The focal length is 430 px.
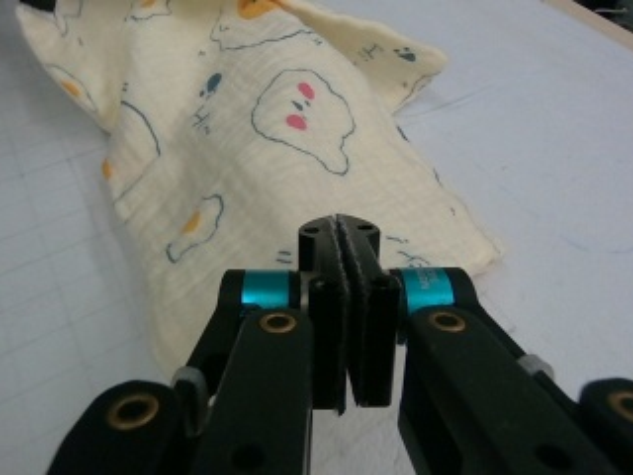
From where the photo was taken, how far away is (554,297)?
8.13 inches

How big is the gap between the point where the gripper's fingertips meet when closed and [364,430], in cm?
8.5

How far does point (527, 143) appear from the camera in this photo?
0.885ft

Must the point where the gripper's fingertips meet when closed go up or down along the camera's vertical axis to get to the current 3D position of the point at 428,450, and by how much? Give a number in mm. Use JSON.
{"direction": "down", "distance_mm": 28}

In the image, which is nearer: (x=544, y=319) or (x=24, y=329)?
(x=24, y=329)

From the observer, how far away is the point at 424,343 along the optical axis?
6.8 centimetres

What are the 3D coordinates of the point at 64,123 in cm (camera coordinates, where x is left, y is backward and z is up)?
(14.8, -24.3, 6.7)

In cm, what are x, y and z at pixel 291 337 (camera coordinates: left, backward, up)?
(0.4, -6.7, -1.6)

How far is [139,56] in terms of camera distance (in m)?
0.218

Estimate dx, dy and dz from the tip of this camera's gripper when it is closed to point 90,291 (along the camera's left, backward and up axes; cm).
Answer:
(10.2, -7.1, -1.8)

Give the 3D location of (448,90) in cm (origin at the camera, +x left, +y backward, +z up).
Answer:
(-8.8, -29.5, 9.9)

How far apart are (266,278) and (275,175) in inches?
3.80

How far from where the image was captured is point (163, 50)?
0.222 m

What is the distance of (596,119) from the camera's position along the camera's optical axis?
0.290 m

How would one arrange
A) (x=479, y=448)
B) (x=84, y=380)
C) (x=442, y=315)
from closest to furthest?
(x=479, y=448) → (x=442, y=315) → (x=84, y=380)

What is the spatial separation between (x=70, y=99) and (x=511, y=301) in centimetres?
27.2

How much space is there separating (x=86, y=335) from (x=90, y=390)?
24mm

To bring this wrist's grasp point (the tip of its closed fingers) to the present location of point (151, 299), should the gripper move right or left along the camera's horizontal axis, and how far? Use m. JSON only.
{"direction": "left", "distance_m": 0.073}

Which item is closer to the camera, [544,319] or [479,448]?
[479,448]

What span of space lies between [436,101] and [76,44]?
0.221 meters

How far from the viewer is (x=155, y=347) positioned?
17.2cm

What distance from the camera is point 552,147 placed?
269 millimetres

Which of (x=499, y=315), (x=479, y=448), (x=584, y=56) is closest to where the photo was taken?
(x=479, y=448)

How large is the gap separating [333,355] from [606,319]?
177 millimetres

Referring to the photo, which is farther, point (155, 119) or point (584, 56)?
point (584, 56)

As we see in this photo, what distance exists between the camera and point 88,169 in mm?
225

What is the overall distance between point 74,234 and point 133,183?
0.123ft
